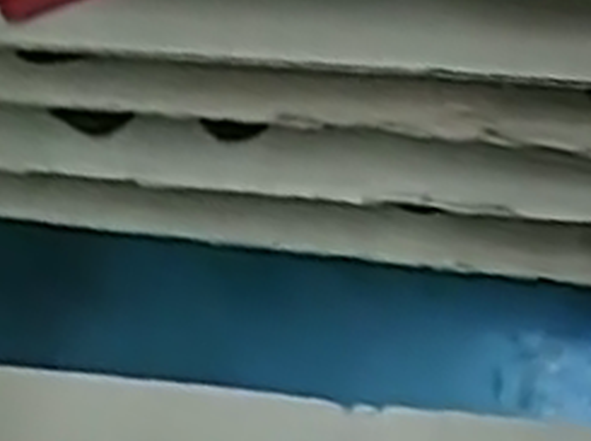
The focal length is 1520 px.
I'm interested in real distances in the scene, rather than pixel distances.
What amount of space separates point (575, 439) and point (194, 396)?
3.73 inches

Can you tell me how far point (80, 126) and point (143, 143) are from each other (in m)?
0.017

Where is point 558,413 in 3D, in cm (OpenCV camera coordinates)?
(6.4, 4.7, 36.8)

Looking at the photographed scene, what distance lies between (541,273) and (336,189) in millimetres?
57

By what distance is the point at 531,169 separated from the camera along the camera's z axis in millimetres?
373

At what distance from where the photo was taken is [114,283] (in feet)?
1.342

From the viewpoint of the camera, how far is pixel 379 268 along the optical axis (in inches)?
15.73

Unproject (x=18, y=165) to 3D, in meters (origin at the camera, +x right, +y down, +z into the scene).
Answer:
(-0.071, -0.014, 0.402)

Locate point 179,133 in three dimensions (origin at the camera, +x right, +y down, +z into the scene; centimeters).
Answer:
(-2.9, -2.2, 39.1)

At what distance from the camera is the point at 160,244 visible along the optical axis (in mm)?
411

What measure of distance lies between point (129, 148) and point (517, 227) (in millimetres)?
101

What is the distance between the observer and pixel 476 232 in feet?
1.266

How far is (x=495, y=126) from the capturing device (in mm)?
367

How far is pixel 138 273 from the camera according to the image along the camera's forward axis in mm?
409

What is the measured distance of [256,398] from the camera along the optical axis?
37.7 centimetres

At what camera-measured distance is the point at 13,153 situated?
1.317 feet
